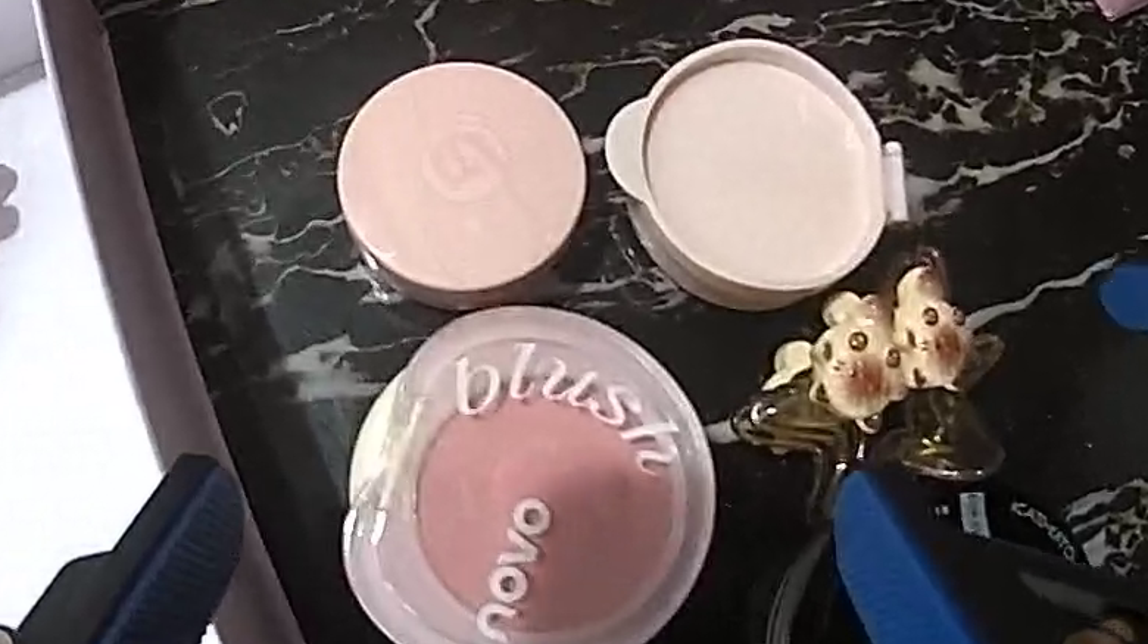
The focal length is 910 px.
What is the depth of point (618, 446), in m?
0.128
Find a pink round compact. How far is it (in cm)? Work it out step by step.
Location: (461, 177)
Opposite edges: (363, 106), (555, 256)
Size in the image = sqrt((555 - 363)**2 + (256 - 106)**2) = 244 px
Real size ~ 5.1 cm
Distance from the camera = focal length * real size / size in the image = 910 * 5.1 / 244 = 19.0 cm
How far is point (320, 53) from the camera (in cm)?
21.3
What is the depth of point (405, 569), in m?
0.119
